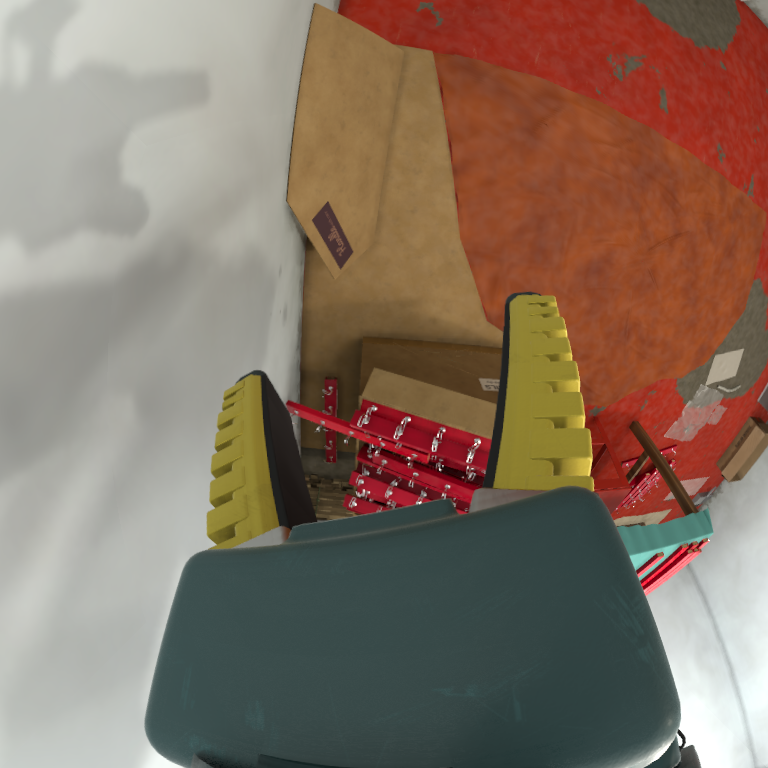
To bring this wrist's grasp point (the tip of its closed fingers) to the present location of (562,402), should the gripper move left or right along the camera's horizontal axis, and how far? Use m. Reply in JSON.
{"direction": "right", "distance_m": 0.038}

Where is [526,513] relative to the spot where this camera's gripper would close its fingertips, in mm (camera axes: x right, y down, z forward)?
(18, 27, -95)

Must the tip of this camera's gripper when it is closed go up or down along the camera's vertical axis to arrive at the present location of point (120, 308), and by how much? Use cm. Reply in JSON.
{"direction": "up", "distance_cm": 4.8}

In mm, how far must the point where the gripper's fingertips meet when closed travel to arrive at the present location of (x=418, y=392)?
750

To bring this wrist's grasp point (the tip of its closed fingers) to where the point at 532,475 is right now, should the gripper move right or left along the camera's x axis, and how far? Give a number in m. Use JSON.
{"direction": "right", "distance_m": 0.026}

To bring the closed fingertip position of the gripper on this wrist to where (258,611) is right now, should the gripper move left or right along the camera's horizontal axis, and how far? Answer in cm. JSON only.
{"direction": "left", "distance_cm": 2.1}

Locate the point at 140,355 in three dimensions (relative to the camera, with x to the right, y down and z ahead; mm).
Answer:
(-204, -24, 246)

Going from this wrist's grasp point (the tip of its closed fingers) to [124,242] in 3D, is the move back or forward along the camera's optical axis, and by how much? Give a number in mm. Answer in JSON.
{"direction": "forward", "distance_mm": 54}

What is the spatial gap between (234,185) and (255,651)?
479mm

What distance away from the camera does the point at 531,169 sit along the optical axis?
0.86m

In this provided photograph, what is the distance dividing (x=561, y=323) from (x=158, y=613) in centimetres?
41.6

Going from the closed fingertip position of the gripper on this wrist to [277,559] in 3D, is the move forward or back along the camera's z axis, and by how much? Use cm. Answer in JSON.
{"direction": "back", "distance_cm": 8.9}

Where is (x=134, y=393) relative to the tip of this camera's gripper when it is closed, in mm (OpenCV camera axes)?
(-209, 16, 101)

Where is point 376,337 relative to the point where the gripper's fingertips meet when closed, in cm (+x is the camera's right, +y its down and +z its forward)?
(-2.7, -14.8, 103.9)

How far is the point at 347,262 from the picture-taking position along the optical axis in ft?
3.06

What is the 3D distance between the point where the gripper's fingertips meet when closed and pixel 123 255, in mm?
219

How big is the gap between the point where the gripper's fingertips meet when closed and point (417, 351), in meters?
1.00

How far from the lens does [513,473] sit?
0.06m

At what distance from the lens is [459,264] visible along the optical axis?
103.9cm

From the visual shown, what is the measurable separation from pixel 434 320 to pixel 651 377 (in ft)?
3.61
